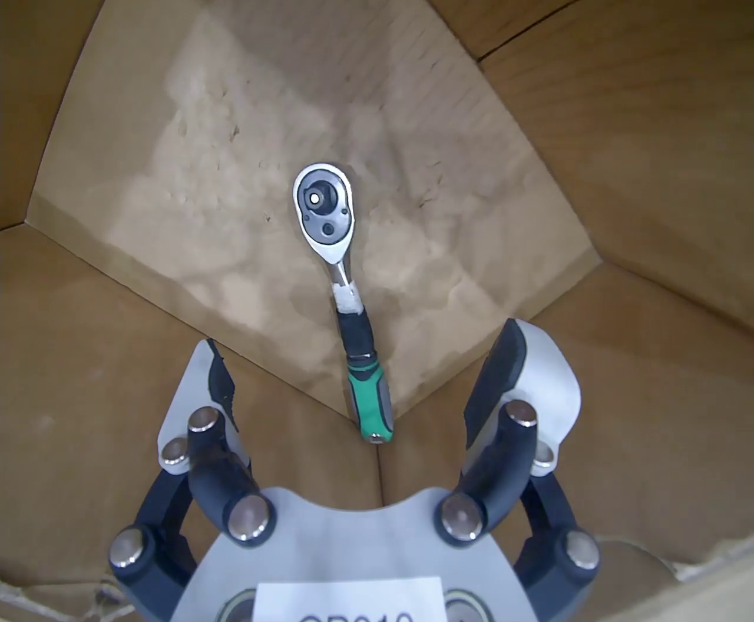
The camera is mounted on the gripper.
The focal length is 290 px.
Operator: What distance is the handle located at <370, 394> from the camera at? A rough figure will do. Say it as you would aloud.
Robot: twenty centimetres
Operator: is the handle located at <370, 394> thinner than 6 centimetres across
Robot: yes
